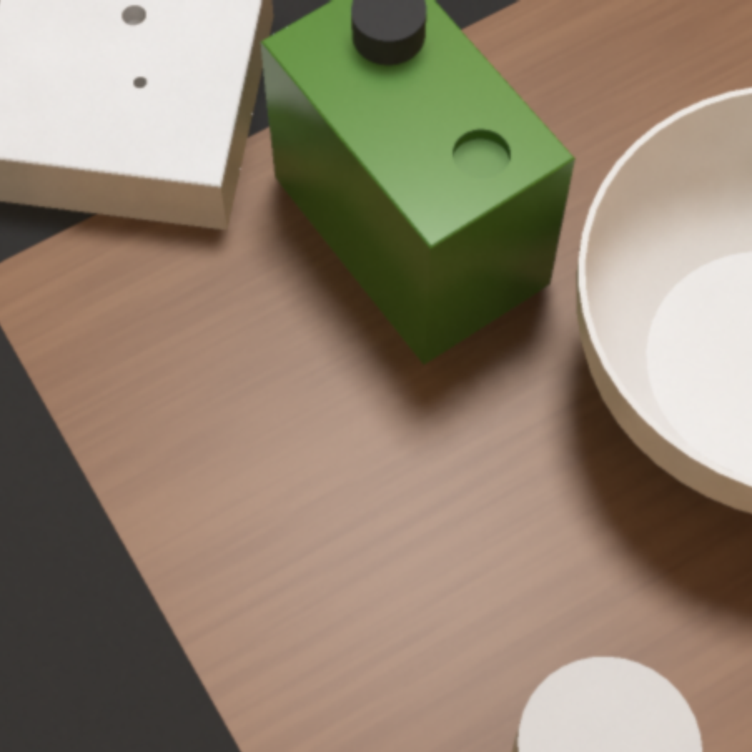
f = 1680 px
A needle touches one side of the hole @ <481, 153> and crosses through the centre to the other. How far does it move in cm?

1.5 cm.

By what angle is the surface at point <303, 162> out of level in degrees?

90 deg.

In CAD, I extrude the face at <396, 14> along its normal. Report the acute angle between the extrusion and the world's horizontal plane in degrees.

90 deg.

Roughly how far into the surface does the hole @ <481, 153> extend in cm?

0.5 cm.

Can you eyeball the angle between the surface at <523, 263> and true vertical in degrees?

0 deg.

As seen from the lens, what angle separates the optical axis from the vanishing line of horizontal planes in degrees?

65 deg.

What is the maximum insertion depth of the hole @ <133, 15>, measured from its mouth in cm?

0.7 cm.

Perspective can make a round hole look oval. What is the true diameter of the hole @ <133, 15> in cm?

0.8 cm.

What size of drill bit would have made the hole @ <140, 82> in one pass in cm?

0.4 cm.

